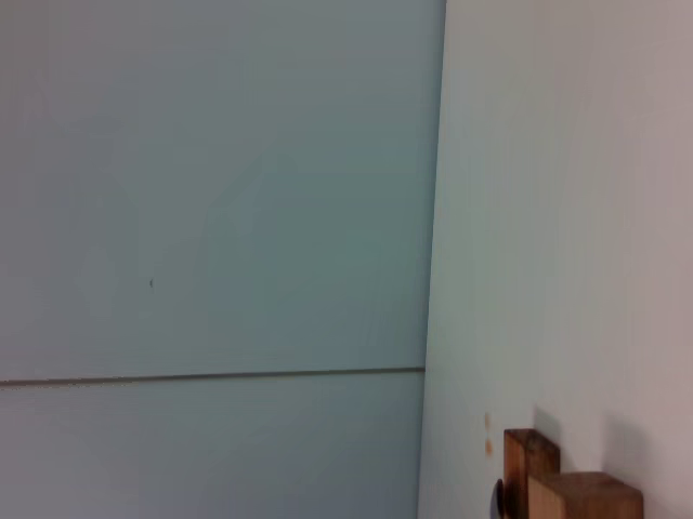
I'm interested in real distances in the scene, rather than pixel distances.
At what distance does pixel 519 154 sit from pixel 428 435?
0.894 feet

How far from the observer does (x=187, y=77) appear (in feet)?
1.50

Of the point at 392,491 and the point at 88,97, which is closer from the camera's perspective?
the point at 88,97

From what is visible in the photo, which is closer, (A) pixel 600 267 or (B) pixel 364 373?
(A) pixel 600 267

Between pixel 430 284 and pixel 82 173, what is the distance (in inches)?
10.54

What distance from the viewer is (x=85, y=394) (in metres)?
0.49

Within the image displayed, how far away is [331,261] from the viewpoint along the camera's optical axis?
0.50 m

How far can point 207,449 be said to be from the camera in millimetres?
518

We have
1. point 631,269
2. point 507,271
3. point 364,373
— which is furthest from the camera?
point 364,373

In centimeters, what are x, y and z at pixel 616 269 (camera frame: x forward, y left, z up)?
(24.3, -9.7, -0.3)

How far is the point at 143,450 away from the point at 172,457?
23 millimetres

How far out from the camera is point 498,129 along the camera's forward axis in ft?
1.20

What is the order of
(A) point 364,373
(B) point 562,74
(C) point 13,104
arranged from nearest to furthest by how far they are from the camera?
(B) point 562,74 < (C) point 13,104 < (A) point 364,373

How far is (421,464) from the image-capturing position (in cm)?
54.8

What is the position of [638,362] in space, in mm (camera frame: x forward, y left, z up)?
(229, -98, -35)

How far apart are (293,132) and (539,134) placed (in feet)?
0.70

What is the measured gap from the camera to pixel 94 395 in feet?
1.62

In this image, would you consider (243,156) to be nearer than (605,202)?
No

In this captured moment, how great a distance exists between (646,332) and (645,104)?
0.254ft

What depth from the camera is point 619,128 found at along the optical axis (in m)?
0.24

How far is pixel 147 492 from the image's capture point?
0.52m

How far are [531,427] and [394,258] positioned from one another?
8.38 inches

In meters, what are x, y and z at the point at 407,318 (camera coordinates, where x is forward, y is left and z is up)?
(0.522, -0.043, -0.046)
